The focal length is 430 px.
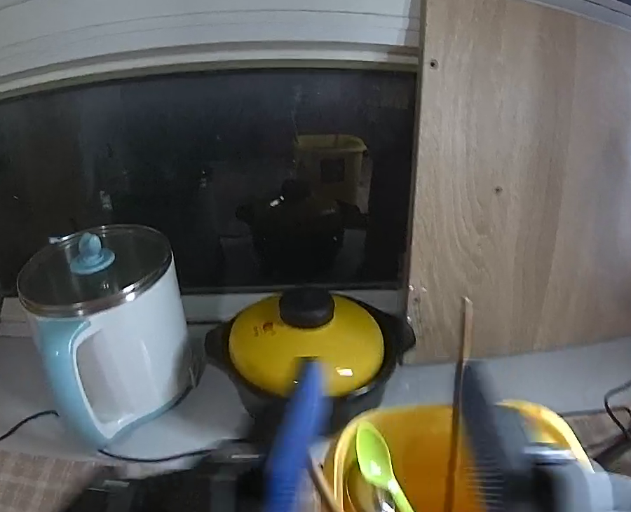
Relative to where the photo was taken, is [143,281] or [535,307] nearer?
[143,281]

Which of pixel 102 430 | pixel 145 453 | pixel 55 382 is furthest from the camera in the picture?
pixel 145 453

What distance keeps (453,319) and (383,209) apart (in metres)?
0.164

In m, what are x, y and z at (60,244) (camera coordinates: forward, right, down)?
(0.408, -0.277, -0.014)

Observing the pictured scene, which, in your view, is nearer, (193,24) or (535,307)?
(193,24)

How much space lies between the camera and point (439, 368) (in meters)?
0.475

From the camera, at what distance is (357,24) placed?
0.375 meters

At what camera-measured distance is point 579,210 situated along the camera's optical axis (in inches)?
16.67

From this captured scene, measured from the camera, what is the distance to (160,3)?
1.157 ft

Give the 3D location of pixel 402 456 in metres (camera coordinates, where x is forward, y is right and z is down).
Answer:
(0.244, 0.051, 0.125)

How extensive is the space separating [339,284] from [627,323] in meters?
0.416

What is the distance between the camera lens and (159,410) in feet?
1.301

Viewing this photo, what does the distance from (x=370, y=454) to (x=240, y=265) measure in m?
0.369

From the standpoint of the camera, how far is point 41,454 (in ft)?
1.115

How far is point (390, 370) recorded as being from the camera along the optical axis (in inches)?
14.67

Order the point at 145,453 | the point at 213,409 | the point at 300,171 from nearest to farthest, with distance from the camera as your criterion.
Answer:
1. the point at 145,453
2. the point at 213,409
3. the point at 300,171

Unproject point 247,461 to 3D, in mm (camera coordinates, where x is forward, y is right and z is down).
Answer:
(79, -15, 40)

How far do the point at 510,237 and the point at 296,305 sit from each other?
0.785 ft

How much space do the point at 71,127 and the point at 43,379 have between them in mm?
302

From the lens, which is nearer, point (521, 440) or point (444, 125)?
point (521, 440)

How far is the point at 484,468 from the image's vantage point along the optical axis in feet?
0.231

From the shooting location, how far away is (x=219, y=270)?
55.9cm

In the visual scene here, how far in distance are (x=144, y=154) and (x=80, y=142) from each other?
0.089 meters
